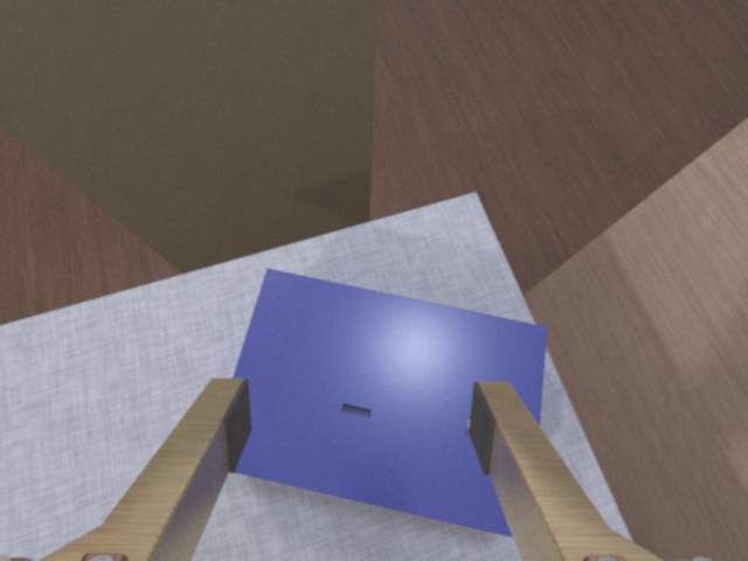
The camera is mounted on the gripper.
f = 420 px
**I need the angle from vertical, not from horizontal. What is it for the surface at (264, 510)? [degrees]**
90

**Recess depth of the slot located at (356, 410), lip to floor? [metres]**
0.010

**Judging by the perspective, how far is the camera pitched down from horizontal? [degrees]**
71

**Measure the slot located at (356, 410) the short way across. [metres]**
0.005

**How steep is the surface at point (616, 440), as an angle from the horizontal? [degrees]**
90

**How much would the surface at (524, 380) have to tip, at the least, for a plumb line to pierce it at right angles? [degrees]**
0

